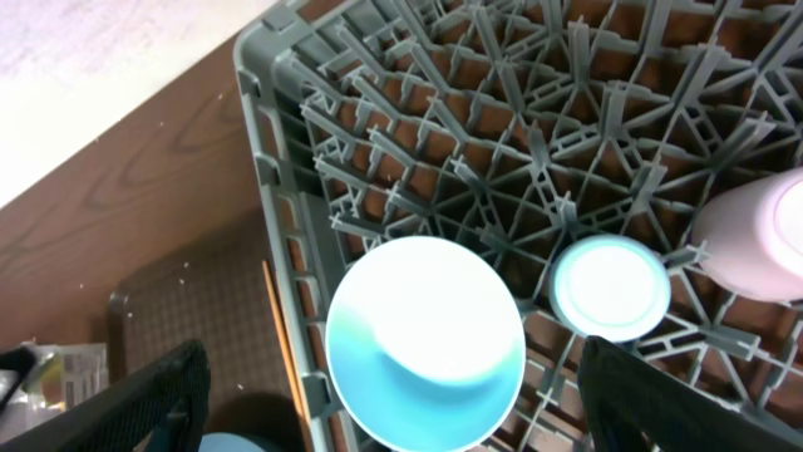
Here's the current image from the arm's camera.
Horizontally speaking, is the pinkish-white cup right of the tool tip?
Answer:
yes
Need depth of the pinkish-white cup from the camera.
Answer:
20.3 cm
